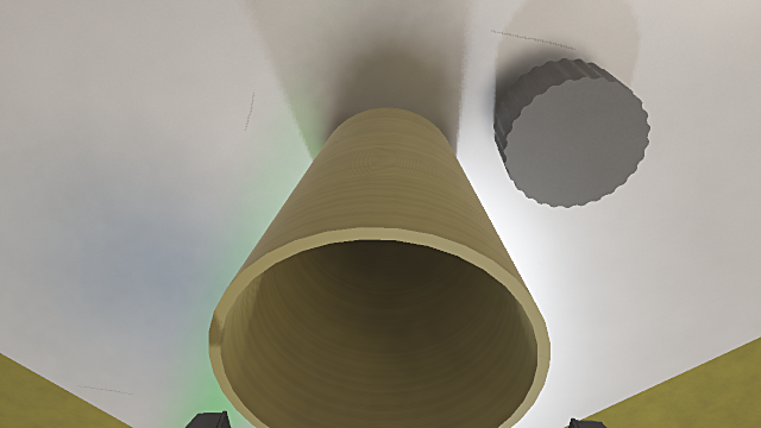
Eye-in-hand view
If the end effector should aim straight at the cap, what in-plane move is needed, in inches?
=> Right 2.4 inches, then up 1.3 inches
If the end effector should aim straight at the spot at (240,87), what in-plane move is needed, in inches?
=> Left 2.5 inches, then up 1.7 inches
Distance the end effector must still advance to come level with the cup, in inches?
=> About 3.0 inches
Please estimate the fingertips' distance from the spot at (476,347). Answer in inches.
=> About 1.9 inches
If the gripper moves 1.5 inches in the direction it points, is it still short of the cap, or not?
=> Yes
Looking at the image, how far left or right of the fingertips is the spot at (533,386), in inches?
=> Right 1.4 inches
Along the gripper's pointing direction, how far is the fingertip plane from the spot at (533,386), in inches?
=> About 0.5 inches
